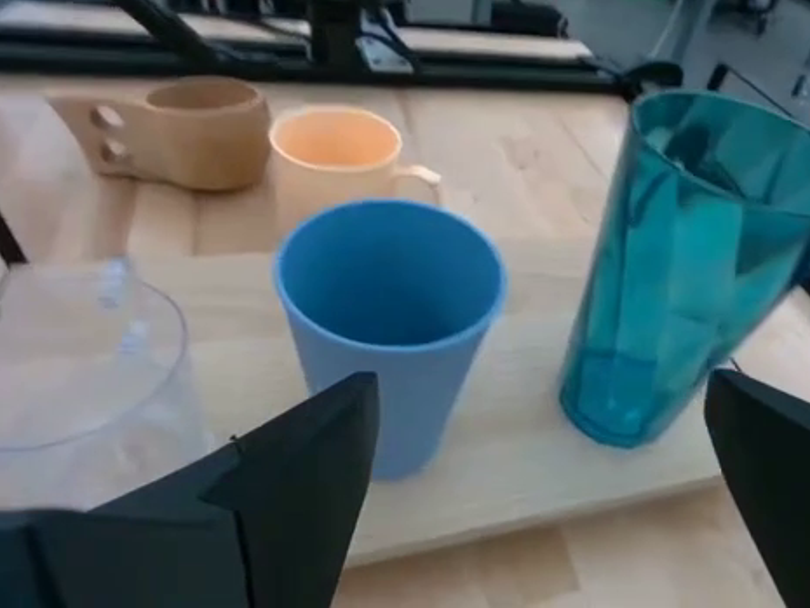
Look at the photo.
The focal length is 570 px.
Q: From the wrist camera view, how far is the blue cup at pixel (389, 269) from the fingertips? (Unit: cm) Tell me briefly.
A: About 15.1 cm from the blue cup at pixel (389, 269).
Q: How long is a straight line from the fingertips to the teal tumbler at pixel (756, 230)? (Unit: cm) Tell me briefly.
A: Close to 11.1 cm.
Q: Figure out the distance from the fingertips to the tan mug at pixel (183, 138). (Unit: cm) Tell me briefly.
A: 40.6 cm, roughly.
